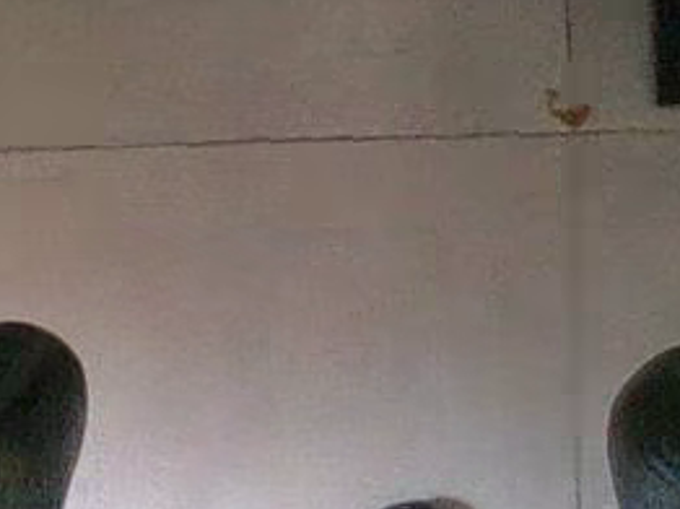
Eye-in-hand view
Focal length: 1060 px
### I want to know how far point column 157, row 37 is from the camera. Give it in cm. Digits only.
61.5

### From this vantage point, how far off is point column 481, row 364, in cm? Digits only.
63.1

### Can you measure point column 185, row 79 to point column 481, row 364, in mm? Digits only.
241

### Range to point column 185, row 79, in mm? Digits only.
616

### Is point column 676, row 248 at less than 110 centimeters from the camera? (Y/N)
Y

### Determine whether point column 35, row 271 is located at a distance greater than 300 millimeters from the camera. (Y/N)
Y

